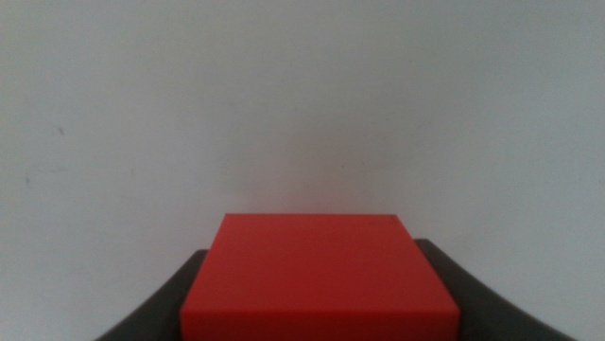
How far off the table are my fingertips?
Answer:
3.5 cm
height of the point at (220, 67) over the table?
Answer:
0.0 cm
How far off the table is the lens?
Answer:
14.4 cm
